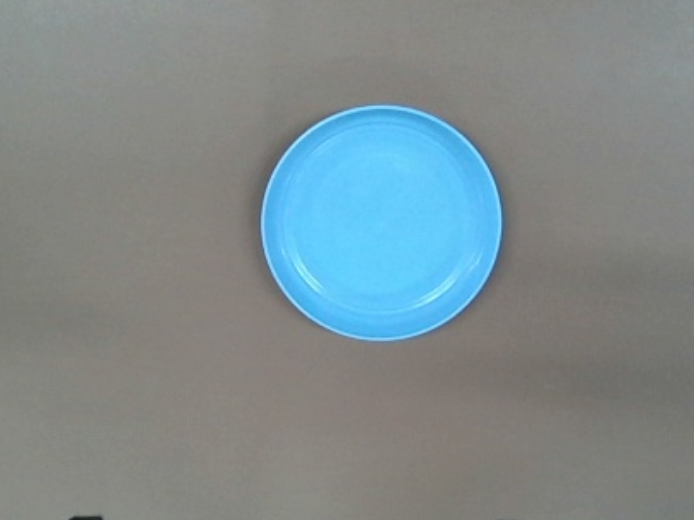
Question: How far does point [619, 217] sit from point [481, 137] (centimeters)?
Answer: 13.8 cm.

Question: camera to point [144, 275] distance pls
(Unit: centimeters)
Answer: 59.1 cm.

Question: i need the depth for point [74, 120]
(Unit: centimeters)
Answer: 56.1 cm.

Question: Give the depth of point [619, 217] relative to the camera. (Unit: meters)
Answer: 0.561 m.

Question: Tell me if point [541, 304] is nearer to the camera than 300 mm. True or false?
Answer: False.

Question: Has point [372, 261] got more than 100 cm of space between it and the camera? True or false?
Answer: False.

